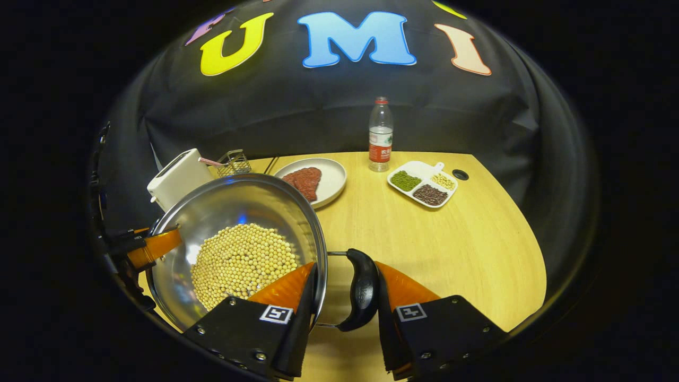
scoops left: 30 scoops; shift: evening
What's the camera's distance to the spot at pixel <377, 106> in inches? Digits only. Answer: 13.9
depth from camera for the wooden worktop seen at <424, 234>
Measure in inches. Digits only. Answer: 11.5
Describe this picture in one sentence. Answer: A gripper with orange fingers is at the black handle of a metal pan of pale yellow beans on a wooden table, with a plate of reddish food, a bottle and a divided white dish behind it, and colourful letters on a dark backdrop.
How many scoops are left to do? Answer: 30 scoops
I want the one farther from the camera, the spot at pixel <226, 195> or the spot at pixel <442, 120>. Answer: spot at pixel <442, 120>
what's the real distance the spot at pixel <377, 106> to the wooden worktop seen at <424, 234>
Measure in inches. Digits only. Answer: 13.4
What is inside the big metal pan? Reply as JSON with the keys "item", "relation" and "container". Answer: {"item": "pale yellow beans", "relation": "in", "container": "metal pan"}
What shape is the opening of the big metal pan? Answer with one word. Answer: Round
